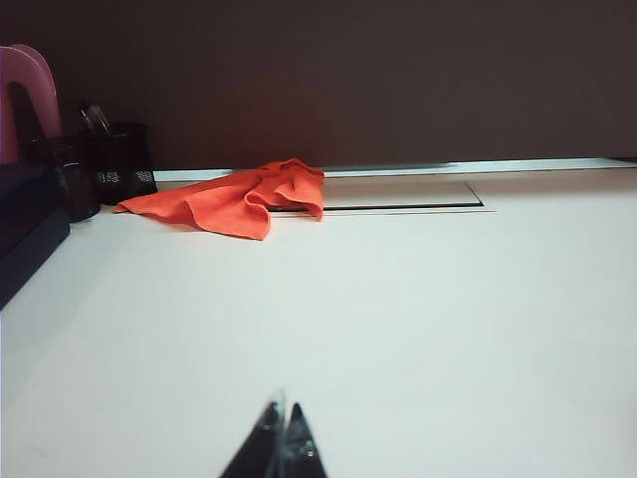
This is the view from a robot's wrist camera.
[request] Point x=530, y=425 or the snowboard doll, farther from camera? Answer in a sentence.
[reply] I can't tell, because I don't see any snowboard doll.
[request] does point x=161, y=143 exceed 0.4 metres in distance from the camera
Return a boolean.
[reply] True
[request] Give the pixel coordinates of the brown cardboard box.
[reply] I can't see the brown cardboard box here.
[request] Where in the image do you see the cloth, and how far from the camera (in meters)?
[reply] x=234, y=199, 0.595 metres
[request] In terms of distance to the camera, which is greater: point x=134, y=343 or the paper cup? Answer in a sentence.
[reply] I can't answer that: there isn't a paper cup in the photo.
